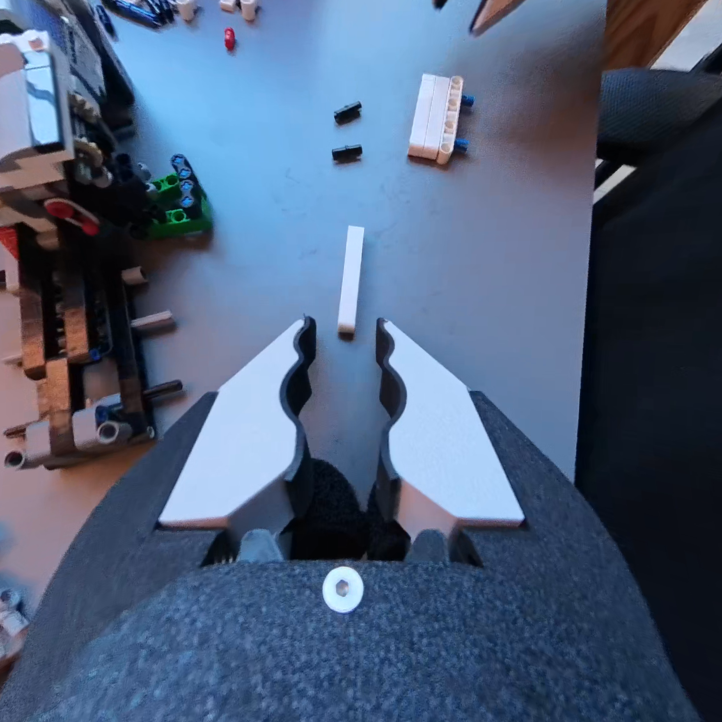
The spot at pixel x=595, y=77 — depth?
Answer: 211 mm from the camera.
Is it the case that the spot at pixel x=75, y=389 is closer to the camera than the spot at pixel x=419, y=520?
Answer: no
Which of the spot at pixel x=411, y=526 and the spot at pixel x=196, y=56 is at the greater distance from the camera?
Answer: Farther: the spot at pixel x=196, y=56
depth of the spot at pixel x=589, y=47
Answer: Estimated at 217 mm.
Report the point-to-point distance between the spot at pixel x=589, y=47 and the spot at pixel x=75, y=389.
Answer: Estimated: 345 mm.
